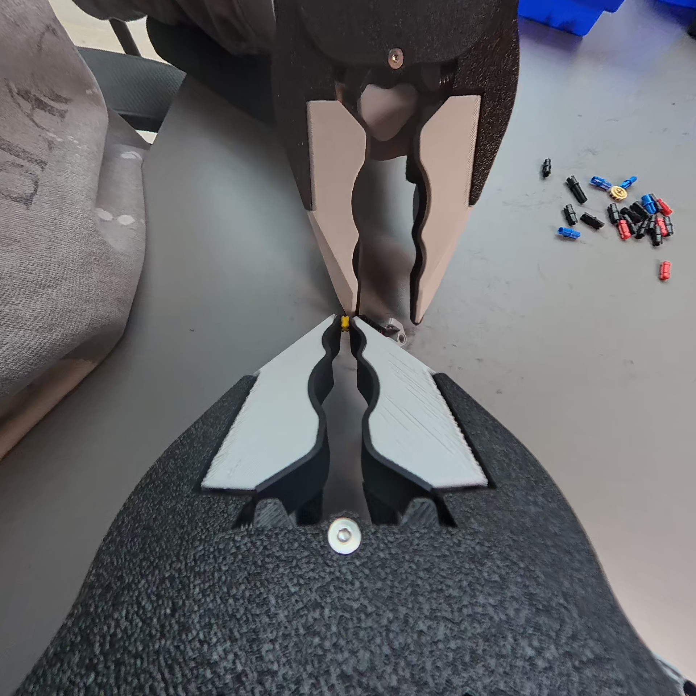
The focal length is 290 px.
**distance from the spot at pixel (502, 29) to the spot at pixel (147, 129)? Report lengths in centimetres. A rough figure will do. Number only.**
35

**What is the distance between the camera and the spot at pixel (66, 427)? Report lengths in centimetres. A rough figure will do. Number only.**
14

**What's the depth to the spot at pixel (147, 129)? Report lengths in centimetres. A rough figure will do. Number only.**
31

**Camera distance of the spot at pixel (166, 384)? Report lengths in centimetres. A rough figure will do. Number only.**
15

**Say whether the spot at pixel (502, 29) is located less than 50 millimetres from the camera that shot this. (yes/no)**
no

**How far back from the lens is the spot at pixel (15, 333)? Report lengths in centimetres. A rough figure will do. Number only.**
12

